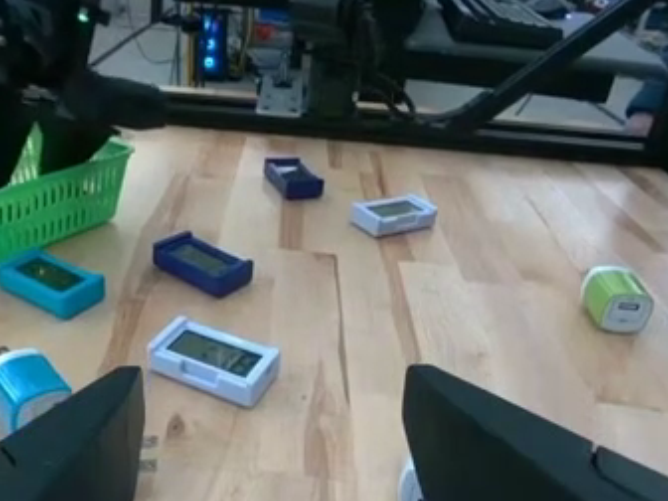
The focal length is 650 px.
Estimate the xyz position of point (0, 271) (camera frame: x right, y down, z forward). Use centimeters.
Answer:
(-20.5, 1.2, 37.0)

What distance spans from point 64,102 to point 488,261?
32.0 cm

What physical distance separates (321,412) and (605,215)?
1.312 ft

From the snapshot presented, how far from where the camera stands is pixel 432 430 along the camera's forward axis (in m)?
0.099

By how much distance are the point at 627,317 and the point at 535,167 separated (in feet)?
1.057

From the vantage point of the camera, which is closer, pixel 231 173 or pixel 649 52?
pixel 231 173

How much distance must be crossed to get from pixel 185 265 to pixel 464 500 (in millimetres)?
341

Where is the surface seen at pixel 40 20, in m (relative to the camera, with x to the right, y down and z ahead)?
(-0.179, -0.141, 0.374)

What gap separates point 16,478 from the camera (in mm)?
60

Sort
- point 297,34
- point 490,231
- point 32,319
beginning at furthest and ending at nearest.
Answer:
point 297,34
point 490,231
point 32,319

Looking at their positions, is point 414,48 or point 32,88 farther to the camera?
point 414,48

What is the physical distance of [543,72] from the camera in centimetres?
72.6

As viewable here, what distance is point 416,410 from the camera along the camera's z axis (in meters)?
0.105

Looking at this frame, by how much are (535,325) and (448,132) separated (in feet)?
1.180

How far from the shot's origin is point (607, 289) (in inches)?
16.98

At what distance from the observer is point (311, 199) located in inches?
22.44

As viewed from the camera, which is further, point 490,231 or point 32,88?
point 490,231

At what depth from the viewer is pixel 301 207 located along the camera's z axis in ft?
1.801

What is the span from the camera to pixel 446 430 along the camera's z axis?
94mm

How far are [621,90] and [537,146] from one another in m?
0.369

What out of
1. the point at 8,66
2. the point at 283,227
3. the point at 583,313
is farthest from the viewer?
the point at 283,227

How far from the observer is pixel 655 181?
2.387 feet

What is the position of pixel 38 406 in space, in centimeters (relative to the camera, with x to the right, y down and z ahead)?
(-12.7, 6.8, 25.9)
